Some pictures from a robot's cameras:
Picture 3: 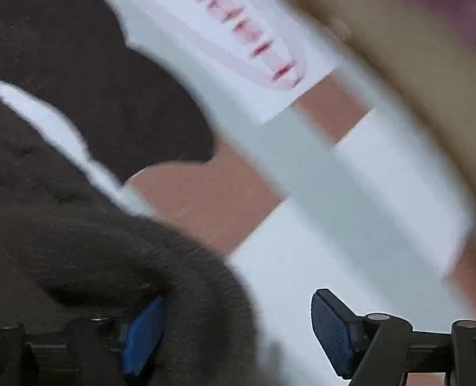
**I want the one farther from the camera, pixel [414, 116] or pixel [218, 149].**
pixel [414, 116]

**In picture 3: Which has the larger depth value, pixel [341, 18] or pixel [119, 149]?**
pixel [341, 18]

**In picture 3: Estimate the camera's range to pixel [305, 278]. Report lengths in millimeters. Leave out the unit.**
246

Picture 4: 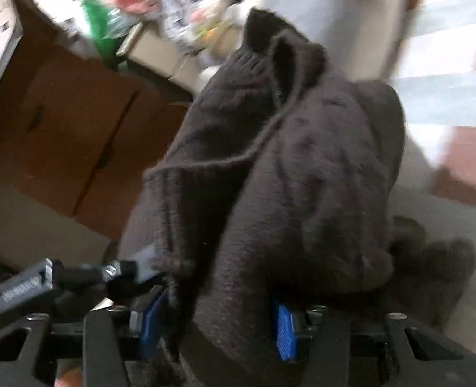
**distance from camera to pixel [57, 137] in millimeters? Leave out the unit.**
711

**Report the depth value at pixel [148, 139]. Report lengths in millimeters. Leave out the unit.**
765

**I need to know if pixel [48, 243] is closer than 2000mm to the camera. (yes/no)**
Yes

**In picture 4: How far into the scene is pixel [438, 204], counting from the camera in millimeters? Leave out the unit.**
256

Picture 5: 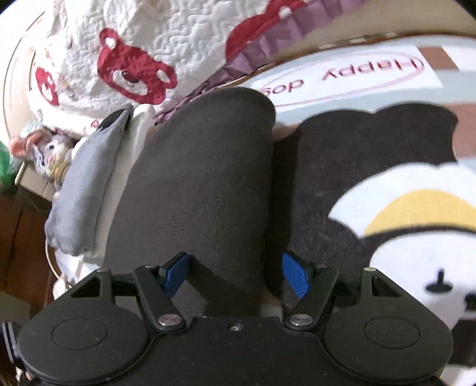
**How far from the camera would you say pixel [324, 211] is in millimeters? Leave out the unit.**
186

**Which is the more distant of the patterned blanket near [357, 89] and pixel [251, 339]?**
patterned blanket near [357, 89]

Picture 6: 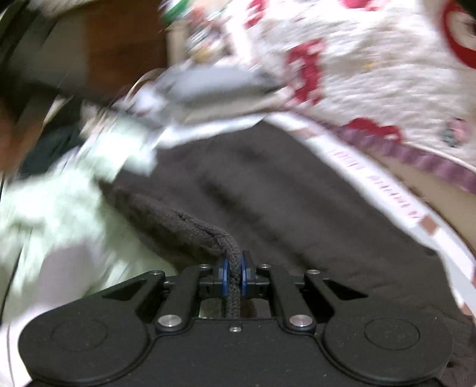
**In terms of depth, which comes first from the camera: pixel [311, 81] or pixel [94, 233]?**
pixel [94, 233]

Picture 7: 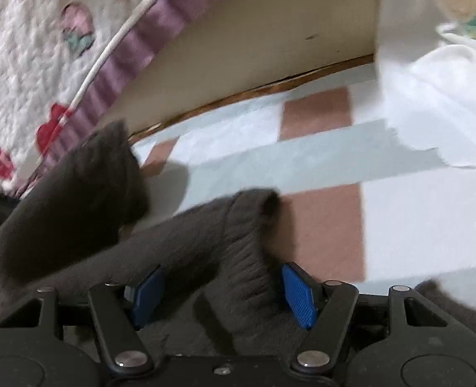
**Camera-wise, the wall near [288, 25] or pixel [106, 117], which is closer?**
wall near [288, 25]

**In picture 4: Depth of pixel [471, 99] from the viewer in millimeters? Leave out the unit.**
263

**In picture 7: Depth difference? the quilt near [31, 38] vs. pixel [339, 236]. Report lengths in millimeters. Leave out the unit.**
165

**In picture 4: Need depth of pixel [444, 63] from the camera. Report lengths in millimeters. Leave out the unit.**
312

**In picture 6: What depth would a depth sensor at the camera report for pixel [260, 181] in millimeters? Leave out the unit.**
371

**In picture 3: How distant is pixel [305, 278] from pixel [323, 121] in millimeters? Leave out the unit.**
121

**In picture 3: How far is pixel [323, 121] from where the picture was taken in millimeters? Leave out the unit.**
302

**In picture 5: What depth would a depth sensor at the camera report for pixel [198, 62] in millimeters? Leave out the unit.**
367

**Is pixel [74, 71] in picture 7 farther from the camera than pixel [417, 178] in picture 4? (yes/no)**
Yes

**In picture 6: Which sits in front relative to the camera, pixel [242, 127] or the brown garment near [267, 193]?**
brown garment near [267, 193]

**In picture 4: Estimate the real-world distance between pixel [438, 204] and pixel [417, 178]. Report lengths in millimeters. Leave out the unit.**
42

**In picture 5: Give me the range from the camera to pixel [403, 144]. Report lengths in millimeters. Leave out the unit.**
155

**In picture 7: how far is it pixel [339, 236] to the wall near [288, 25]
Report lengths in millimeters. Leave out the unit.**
226

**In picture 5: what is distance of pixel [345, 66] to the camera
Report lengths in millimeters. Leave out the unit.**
233

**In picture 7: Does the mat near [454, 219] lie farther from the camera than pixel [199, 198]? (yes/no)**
No

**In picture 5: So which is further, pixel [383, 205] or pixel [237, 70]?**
pixel [237, 70]

